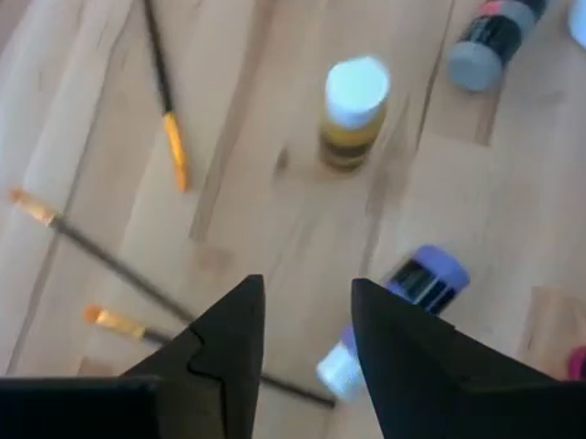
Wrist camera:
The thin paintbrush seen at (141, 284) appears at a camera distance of 11 inches.
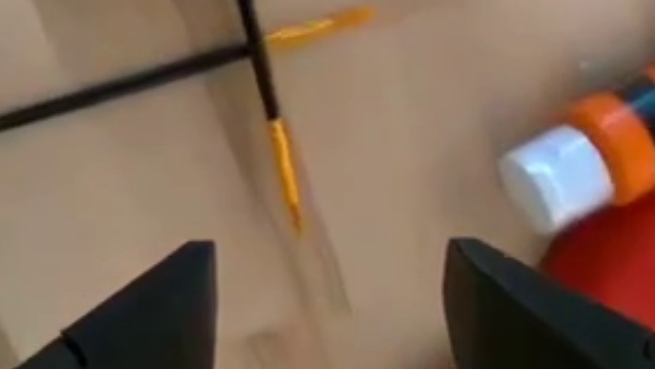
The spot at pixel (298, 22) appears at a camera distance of 9 inches.
